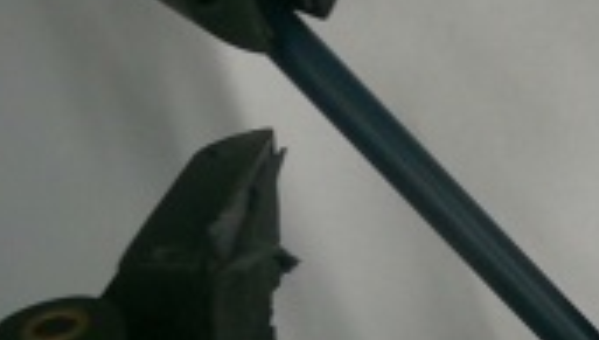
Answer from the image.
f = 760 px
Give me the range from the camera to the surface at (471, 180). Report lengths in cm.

16.7 centimetres.

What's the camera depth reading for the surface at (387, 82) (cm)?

17.7 centimetres.

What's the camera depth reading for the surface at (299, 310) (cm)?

16.3 centimetres.

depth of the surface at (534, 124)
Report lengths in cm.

17.0 centimetres.

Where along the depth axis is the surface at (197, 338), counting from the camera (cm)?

7.5 centimetres.

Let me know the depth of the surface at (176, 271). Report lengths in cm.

7.5 centimetres.

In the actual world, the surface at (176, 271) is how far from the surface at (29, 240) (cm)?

10.9 centimetres.

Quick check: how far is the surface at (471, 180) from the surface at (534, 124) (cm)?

2.0 centimetres.

